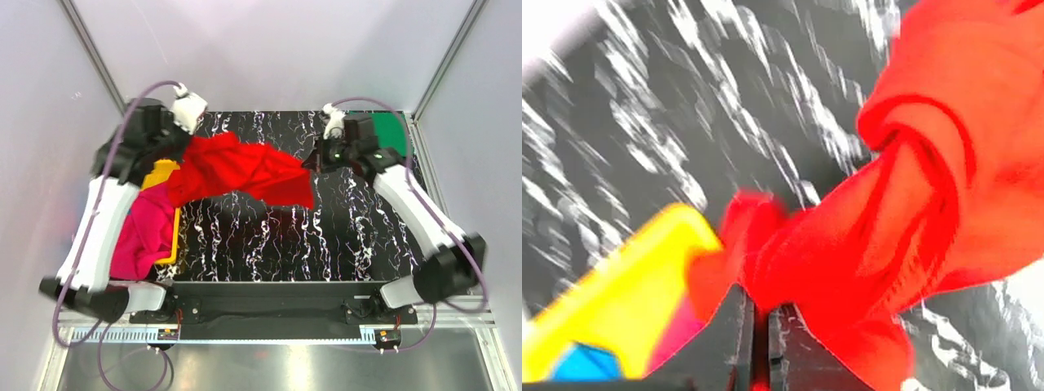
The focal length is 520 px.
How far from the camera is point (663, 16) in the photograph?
0.586m

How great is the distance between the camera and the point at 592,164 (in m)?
0.579

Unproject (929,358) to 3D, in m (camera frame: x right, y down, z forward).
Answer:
(0.129, 0.144, 0.445)

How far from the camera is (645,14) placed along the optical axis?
593 millimetres

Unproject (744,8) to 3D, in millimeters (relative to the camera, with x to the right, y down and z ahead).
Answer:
(-42, -199, 558)

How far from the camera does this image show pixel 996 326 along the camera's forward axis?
1.427 ft

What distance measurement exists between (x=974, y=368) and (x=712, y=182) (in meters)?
0.304

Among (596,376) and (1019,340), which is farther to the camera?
(596,376)

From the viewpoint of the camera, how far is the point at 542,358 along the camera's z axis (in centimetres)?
50.2

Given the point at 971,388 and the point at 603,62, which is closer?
the point at 971,388

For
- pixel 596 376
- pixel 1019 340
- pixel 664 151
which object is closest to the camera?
pixel 1019 340

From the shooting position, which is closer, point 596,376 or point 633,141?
point 596,376

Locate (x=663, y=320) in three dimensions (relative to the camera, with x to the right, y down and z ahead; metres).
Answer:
(-0.123, 0.129, 0.518)

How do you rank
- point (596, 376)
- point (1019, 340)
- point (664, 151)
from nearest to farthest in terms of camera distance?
point (1019, 340)
point (596, 376)
point (664, 151)

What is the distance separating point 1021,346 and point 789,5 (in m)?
0.394

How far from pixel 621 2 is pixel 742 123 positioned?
222mm

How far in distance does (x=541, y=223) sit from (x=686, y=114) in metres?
0.215

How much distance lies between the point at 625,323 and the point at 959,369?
1.086 feet

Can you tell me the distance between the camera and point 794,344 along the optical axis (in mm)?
94

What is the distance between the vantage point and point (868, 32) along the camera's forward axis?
51.4 cm

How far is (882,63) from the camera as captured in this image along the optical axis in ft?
1.654

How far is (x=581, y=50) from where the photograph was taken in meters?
0.611

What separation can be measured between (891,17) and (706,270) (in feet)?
0.984
